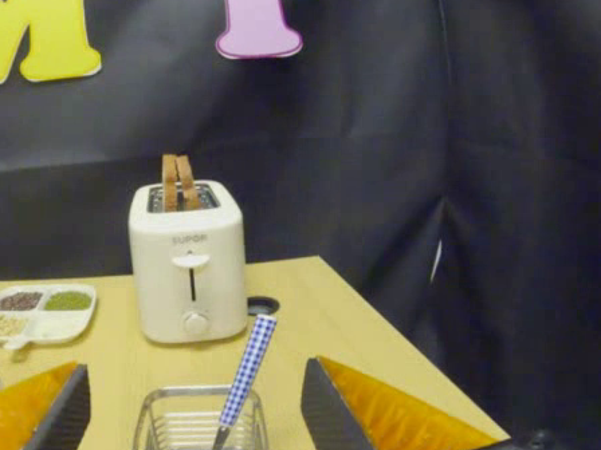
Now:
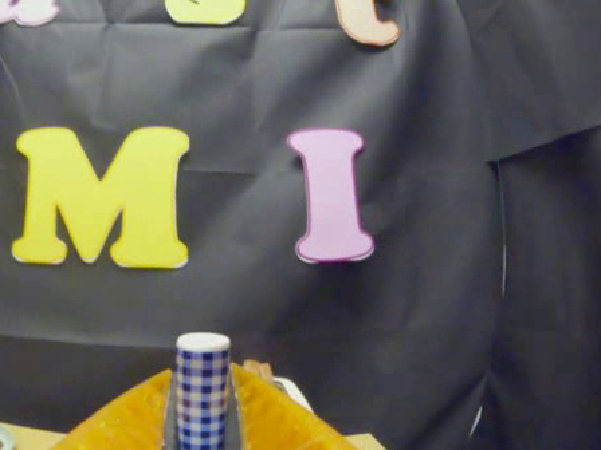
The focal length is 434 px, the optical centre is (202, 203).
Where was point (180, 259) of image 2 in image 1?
[93, 65]
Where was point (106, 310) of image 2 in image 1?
[21, 130]
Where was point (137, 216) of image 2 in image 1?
[45, 28]
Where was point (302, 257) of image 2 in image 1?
[223, 53]
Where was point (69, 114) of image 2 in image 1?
out of view
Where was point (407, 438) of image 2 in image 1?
[362, 268]
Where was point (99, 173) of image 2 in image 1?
out of view
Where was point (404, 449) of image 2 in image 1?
[361, 281]
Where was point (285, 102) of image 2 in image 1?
out of view
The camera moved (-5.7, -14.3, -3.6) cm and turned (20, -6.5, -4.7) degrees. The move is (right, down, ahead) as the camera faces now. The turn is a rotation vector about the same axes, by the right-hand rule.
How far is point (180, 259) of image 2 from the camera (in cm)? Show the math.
Match in image 1: (93, 65)
Lens distortion: too large to triangulate
Estimated depth ≈ 83.1 cm
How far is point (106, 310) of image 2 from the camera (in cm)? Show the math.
Match in image 1: (21, 130)
Lens distortion: too large to triangulate
Estimated depth ≈ 80.5 cm
